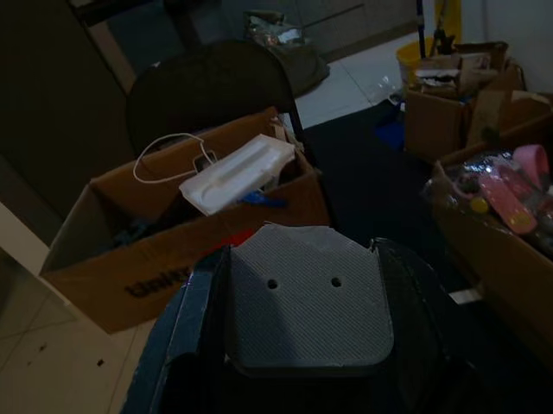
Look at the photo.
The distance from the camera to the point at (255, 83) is 30.3 inches.
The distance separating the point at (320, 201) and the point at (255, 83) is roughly 14.3 inches.
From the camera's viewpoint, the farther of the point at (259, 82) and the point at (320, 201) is the point at (259, 82).
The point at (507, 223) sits 23.0 inches from the camera.
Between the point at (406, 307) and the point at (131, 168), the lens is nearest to the point at (406, 307).
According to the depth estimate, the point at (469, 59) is 40.9 inches from the camera.
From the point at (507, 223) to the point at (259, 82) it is 21.5 inches.
